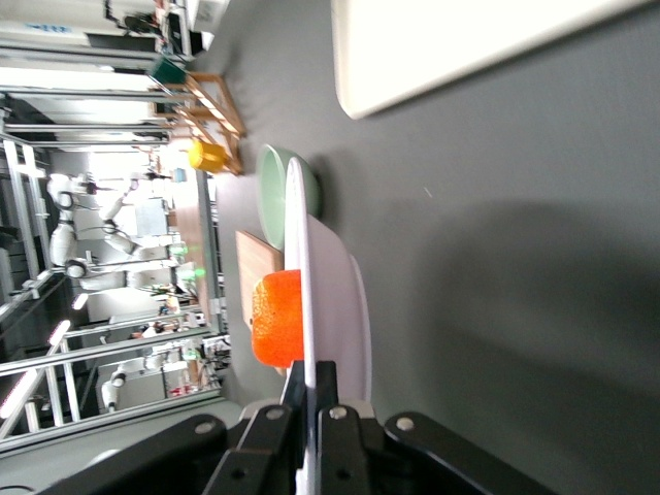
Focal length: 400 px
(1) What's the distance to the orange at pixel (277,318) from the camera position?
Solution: Estimated at 19.8 centimetres.
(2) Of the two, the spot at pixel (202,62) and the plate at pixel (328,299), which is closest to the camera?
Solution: the plate at pixel (328,299)
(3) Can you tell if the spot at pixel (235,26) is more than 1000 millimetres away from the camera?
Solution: No.
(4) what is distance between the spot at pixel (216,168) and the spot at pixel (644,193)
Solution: ~90.2 centimetres
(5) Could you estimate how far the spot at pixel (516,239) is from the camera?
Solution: The spot at pixel (516,239) sits about 24.4 centimetres away.
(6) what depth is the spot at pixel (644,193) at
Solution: It's about 17.7 centimetres away.
